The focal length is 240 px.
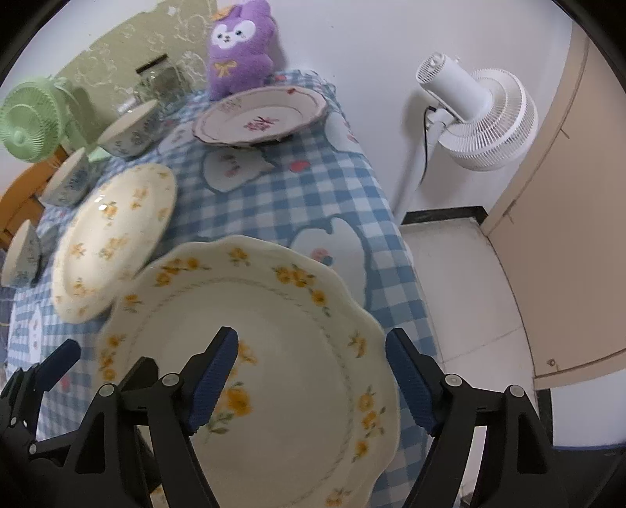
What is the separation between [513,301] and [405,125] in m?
0.953

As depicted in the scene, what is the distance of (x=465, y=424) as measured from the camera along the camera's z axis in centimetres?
4.9

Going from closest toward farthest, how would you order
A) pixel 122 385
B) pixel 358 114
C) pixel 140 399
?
pixel 140 399, pixel 122 385, pixel 358 114

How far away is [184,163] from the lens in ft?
0.872

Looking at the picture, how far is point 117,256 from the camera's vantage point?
0.645 ft

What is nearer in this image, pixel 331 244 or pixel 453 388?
pixel 453 388

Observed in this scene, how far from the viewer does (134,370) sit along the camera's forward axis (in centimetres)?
9.5

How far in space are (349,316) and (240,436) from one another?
0.107m

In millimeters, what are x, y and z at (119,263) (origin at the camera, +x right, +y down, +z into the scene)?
(-199, -5, 192)

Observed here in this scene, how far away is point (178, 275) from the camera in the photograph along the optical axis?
159mm

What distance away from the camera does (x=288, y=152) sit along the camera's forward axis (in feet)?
0.831

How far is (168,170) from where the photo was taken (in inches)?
8.43

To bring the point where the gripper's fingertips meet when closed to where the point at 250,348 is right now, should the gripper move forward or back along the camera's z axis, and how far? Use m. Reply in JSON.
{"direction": "forward", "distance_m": 0.022}

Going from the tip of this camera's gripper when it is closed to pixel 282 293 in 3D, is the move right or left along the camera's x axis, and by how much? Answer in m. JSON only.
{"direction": "left", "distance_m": 0.020}

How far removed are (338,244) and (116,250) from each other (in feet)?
0.775

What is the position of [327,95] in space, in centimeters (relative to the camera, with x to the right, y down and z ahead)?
(2.7, -29.4, 33.2)

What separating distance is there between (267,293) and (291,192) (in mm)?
108

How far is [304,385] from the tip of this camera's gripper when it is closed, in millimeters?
37

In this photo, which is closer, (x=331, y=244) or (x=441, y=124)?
(x=331, y=244)

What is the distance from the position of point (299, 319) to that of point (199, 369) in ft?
0.269

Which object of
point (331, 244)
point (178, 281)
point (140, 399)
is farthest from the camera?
point (331, 244)

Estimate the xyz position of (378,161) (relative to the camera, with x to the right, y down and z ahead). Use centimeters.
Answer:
(21.7, -34.7, 70.7)

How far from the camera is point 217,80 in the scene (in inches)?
12.41

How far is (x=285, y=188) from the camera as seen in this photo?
0.736ft

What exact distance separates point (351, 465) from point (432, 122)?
588 mm

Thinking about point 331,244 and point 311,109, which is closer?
point 331,244

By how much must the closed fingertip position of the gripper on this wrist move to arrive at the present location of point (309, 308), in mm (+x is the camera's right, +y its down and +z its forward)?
(-2, -12, 21)
